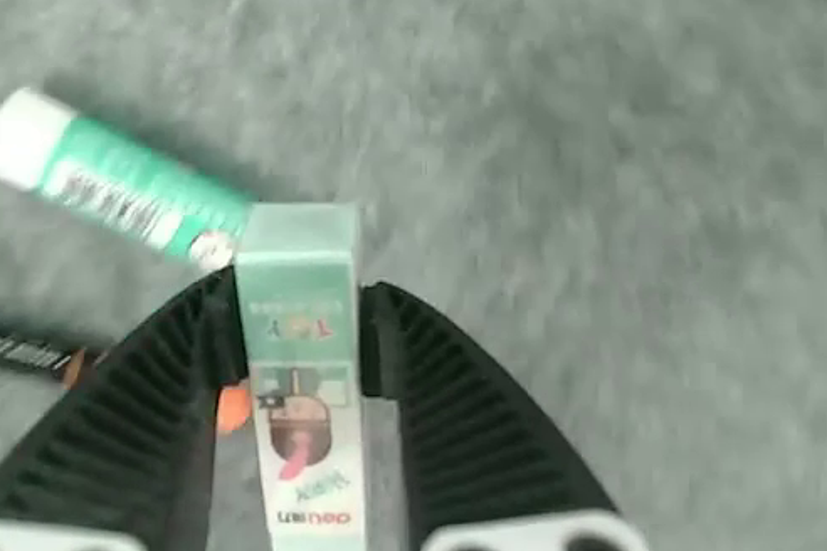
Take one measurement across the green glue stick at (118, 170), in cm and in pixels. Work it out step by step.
Actual size ~ 1.9 cm
Edge pixels: (94, 219), (134, 140)
Apparent size = sqrt((134 - 94)**2 + (219 - 140)**2) = 89 px
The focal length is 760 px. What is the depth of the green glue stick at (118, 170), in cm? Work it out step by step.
Depth = focal length * actual size / apparent size = 760 * 1.9 / 89 = 16.2 cm
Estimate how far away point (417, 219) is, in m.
0.19
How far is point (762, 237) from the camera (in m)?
0.20
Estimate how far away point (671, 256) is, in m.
0.20
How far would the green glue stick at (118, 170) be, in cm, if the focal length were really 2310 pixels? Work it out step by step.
Depth = focal length * actual size / apparent size = 2310 * 1.9 / 89 = 49.3 cm
